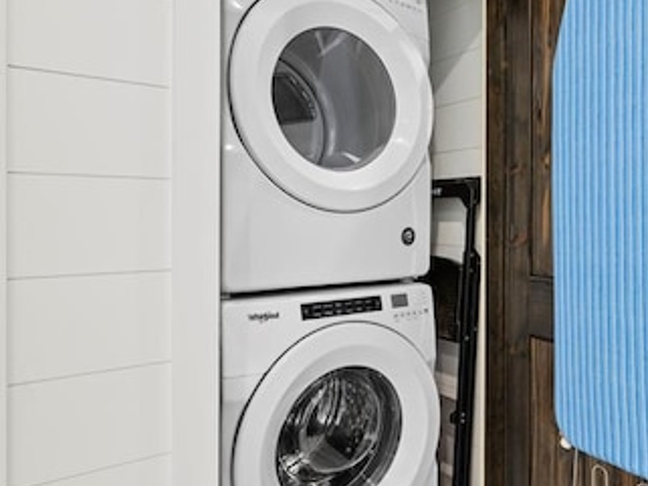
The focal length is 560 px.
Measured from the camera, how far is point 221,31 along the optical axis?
47.9 inches

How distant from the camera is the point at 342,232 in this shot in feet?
4.72

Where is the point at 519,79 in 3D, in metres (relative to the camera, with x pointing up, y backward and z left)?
(0.45, -1.45, -0.54)

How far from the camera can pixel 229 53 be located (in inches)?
50.6

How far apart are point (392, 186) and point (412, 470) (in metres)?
0.78

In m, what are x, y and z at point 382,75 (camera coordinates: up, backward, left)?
(0.46, -1.53, -0.17)

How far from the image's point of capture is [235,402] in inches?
50.3

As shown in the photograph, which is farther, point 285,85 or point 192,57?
point 285,85

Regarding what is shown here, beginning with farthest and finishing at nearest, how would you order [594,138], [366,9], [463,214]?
[463,214]
[366,9]
[594,138]

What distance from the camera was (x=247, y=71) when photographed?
1.29 metres

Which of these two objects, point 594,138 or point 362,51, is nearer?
point 594,138

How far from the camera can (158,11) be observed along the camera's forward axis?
1133mm

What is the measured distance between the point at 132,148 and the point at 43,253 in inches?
9.2

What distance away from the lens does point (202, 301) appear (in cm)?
117

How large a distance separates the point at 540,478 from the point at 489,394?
284 mm

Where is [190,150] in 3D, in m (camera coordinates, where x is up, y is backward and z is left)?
(0.18, -1.16, 0.25)

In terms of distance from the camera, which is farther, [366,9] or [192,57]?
[366,9]

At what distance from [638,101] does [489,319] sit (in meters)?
0.79

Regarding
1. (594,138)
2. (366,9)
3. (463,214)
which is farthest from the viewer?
(463,214)

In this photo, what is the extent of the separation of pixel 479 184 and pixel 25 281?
3.91ft

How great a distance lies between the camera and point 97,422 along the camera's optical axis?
110 centimetres

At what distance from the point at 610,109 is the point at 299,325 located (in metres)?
0.85

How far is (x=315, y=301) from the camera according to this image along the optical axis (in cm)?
139
